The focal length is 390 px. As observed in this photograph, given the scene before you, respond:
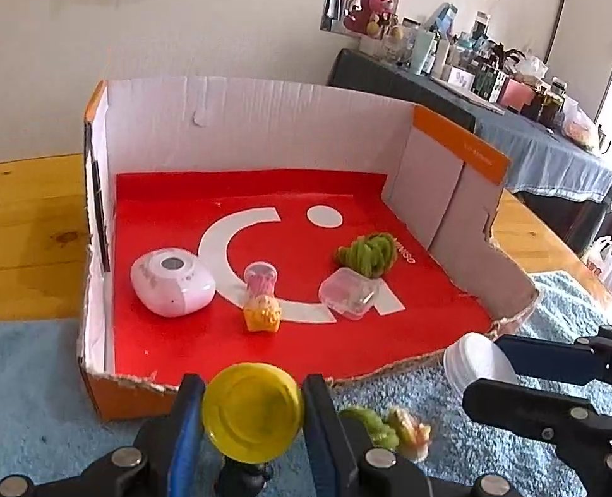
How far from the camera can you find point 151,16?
0.97 meters

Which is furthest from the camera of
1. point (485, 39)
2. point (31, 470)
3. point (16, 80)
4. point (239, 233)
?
point (485, 39)

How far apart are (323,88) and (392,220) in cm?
13.7

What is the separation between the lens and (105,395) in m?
0.14

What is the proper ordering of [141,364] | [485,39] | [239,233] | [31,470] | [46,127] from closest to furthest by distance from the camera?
[31,470] < [141,364] < [239,233] < [46,127] < [485,39]

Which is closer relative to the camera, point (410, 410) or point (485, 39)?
point (410, 410)

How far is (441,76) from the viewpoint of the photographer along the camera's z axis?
118.7 centimetres

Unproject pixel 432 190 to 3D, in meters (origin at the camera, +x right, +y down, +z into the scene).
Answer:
(0.116, -0.054, 0.339)

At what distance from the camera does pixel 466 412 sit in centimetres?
13.3

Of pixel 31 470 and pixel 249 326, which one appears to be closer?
pixel 31 470

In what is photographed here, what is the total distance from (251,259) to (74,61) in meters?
1.11

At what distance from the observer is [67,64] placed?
93.6 centimetres

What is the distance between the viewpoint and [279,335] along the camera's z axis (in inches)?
8.75

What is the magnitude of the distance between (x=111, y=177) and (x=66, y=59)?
101.3cm

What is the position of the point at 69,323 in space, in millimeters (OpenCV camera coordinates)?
(-139, 42, 196)

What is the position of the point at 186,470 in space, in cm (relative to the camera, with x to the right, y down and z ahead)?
(-2.6, 5.1, 7.5)

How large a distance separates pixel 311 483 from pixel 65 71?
127.4cm

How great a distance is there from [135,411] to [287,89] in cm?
26.5

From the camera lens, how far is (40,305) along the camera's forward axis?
0.20 meters

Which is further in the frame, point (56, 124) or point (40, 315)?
point (56, 124)

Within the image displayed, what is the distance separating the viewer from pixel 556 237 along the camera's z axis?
0.49m

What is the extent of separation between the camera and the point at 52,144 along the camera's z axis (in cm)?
106.1

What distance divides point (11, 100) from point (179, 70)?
562 millimetres
